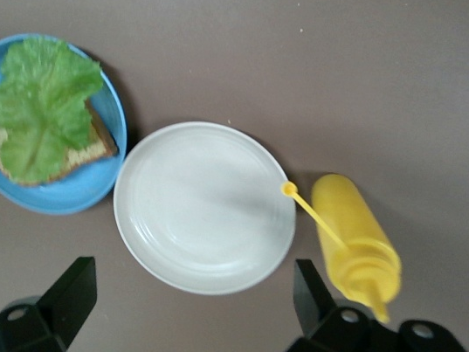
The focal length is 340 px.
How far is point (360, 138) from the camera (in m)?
0.344
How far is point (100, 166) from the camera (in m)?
0.392
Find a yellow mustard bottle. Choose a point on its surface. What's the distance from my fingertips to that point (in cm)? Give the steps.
Where the fingertips would meet: at (198, 266), depth ≈ 16.4 cm
Yellow mustard bottle: at (357, 238), depth ≈ 23.1 cm
Forward = object depth − fingertip depth = 23.1 − 16.4 = 6.7 cm
Right of the fingertips ≈ 10.5 cm
Down from the fingertips ≈ 0.5 cm
Total distance = √(forward² + right² + down²) = √(6.7² + 10.5² + 0.5²) = 12.5 cm
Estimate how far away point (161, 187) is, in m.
0.385
